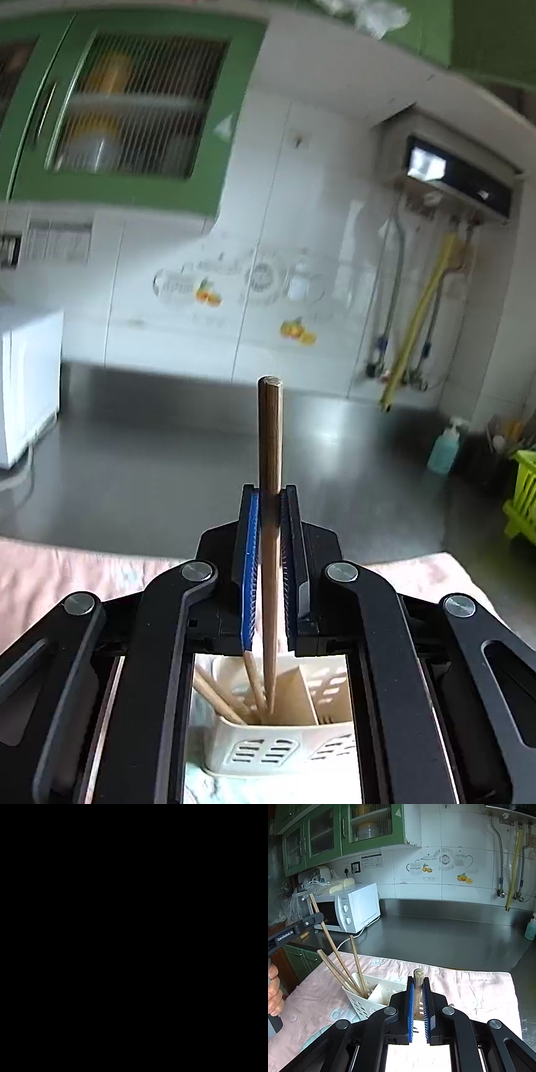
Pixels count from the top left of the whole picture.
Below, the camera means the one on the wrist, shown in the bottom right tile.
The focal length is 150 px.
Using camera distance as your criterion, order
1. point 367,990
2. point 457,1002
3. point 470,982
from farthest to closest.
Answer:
point 470,982
point 457,1002
point 367,990

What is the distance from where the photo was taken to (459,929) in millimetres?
844

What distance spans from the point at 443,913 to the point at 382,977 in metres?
0.651

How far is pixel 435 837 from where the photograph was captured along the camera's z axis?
2.586ft

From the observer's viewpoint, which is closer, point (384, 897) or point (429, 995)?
point (429, 995)

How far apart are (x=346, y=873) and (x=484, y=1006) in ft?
4.101

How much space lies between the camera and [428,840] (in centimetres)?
81.3

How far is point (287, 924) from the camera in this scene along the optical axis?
40.39 inches

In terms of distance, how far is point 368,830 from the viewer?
71.4 centimetres

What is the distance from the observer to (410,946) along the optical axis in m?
0.723

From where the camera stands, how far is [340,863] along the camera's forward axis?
1.084m

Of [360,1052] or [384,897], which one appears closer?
[360,1052]

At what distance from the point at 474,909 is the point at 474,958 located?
1.451 feet

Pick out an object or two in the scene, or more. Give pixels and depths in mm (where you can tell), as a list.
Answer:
- pale stick [417, 988]
- white utensil holder [367, 1002]: 285 mm
- pink cloth [466, 988]: 445 mm

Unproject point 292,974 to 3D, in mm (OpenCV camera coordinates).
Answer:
(-1073, 333, 1178)

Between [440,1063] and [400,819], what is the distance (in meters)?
0.867

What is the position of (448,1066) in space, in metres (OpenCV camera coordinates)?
(0.096, 0.286, 0.242)

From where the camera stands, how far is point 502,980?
43.7 centimetres
